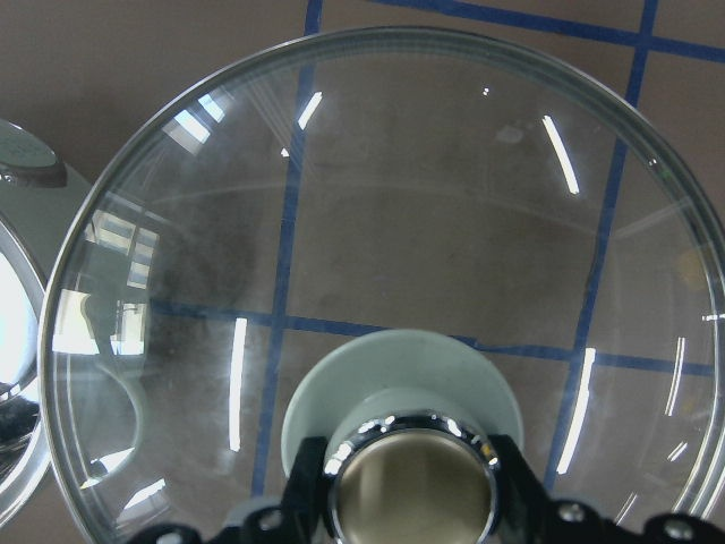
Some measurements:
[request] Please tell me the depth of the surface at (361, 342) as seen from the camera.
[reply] 5.9 inches.
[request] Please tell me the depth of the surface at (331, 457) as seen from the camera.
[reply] 5.0 inches.
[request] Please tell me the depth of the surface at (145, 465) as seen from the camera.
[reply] 8.3 inches.
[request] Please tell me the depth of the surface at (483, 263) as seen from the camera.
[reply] 14.9 inches.
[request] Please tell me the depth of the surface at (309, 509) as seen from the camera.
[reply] 4.6 inches.
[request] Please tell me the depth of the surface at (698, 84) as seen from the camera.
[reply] 15.0 inches.
